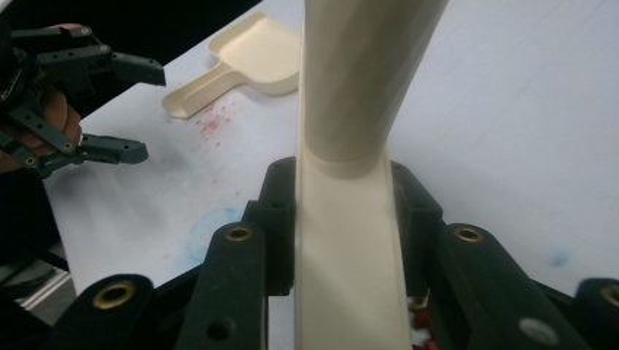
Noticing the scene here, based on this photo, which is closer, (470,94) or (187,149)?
(470,94)

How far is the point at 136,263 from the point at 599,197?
1.006 ft

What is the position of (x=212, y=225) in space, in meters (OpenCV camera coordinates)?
(-0.073, 0.039, 0.241)

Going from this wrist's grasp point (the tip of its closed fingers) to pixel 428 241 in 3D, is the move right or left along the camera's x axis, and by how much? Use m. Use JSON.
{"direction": "right", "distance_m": 0.022}

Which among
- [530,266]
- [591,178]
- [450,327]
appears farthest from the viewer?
[591,178]

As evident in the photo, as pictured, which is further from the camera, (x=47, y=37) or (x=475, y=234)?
(x=47, y=37)

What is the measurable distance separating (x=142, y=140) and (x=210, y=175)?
0.115m

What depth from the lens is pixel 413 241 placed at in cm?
8.1

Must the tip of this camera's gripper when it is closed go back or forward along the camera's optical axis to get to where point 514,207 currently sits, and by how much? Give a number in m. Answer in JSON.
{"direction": "forward", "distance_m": 0.077}

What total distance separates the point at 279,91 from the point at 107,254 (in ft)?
0.676

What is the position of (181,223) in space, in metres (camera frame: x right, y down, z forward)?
(-0.100, 0.039, 0.250)

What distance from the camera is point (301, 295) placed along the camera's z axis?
0.074 m

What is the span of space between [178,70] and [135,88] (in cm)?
6.3

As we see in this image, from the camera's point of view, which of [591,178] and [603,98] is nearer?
[591,178]

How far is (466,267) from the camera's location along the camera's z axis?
6.2cm

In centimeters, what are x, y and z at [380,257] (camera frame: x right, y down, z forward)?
(1.8, 2.1, 7.9)

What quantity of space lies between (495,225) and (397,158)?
0.256 ft

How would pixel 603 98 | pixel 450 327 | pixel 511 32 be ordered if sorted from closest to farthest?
1. pixel 450 327
2. pixel 603 98
3. pixel 511 32

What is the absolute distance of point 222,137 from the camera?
304 millimetres

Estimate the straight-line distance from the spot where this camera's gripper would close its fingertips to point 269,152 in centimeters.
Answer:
17.0

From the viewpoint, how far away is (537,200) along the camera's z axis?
0.618 ft

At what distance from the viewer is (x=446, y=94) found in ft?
0.864

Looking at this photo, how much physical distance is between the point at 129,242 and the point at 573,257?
11.65 inches

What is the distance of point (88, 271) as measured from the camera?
24.6 centimetres

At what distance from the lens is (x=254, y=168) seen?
0.875 ft

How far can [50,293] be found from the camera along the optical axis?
111.6cm

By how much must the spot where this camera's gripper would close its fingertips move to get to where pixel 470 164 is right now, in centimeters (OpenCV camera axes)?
(10.1, -1.4, 10.3)
